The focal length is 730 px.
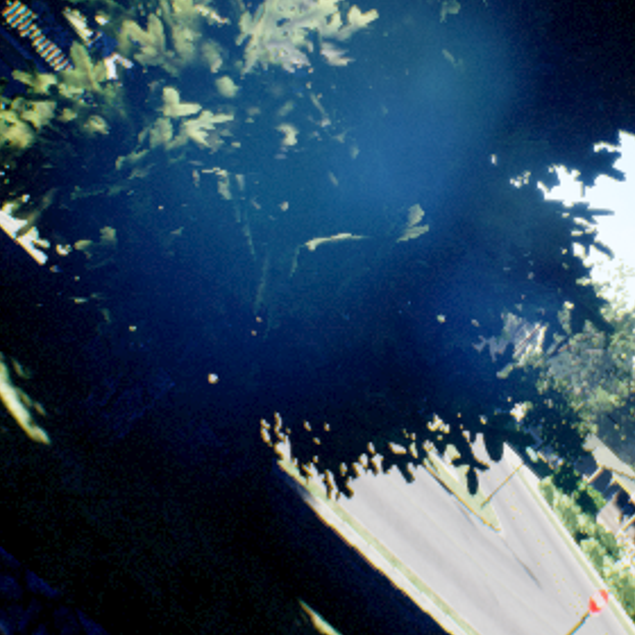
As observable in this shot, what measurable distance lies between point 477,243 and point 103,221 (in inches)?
143

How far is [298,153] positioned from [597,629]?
24765 mm

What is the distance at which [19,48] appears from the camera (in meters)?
22.9

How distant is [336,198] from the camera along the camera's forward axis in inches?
264

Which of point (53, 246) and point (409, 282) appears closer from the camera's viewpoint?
point (409, 282)

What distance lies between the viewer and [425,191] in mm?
6858

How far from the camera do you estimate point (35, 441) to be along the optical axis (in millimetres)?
8532

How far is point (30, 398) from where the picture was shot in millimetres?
9077

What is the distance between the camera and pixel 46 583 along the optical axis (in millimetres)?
7114

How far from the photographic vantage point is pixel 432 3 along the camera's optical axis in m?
6.85

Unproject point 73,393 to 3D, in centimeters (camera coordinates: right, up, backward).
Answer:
(-278, -79, -988)

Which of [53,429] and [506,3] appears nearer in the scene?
[506,3]

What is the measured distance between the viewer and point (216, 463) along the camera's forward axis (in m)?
7.99

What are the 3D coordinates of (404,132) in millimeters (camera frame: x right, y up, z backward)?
(1037, 2224, -8496)

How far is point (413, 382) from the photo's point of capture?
8346 mm

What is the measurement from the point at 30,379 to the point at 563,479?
60.0 meters

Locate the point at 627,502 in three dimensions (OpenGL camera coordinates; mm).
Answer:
(25954, -15407, -60341)

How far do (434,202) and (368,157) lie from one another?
148 centimetres

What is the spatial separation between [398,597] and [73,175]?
7.24m

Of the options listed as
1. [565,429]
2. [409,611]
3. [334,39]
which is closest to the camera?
[334,39]

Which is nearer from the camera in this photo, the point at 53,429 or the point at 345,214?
the point at 345,214

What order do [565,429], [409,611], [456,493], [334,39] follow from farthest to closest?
[565,429] → [456,493] → [409,611] → [334,39]

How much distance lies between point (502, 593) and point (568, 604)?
25.3ft
